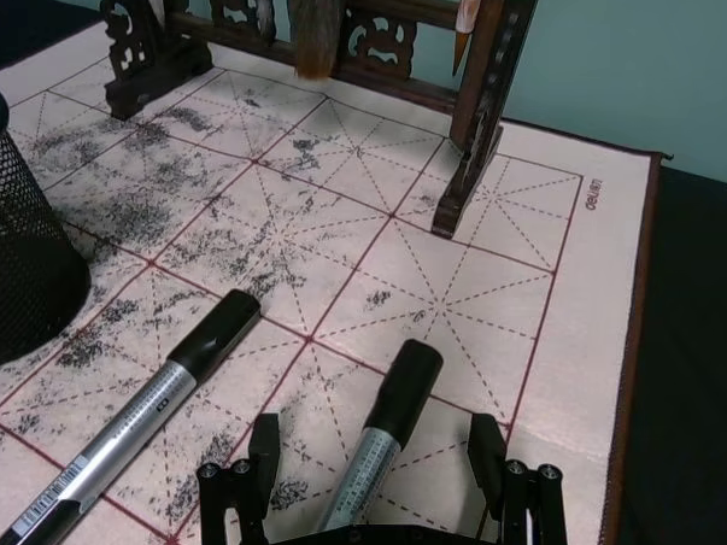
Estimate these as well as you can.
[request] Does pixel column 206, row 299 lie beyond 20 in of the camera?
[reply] no
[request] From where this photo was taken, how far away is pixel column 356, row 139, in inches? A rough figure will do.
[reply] 13 in
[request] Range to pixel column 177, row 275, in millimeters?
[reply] 253 mm
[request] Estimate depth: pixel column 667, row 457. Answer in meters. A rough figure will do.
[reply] 0.20 m
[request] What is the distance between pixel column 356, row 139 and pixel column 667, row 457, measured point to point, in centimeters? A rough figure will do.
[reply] 26 cm
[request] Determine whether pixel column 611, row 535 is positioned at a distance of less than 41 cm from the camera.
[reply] yes
